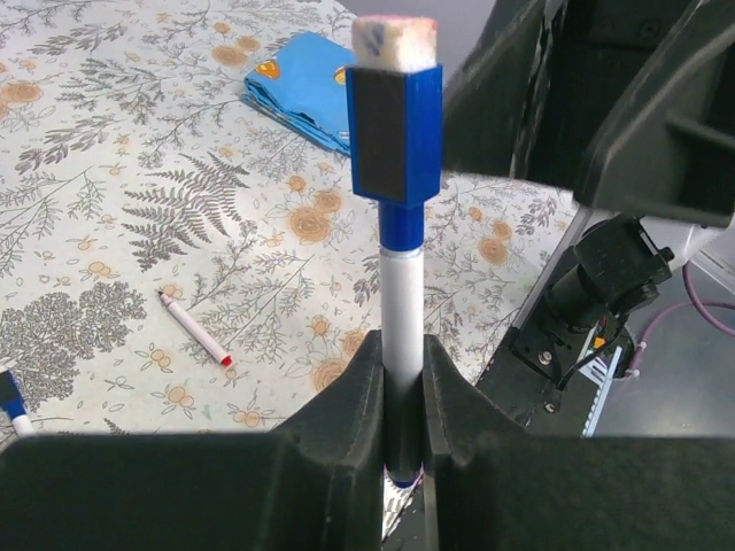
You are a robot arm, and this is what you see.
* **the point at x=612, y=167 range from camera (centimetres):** 10
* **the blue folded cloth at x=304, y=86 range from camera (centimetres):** 61
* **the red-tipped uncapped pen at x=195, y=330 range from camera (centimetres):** 42
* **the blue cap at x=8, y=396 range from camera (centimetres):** 36
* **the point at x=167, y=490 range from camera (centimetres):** 3
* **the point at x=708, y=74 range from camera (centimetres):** 13
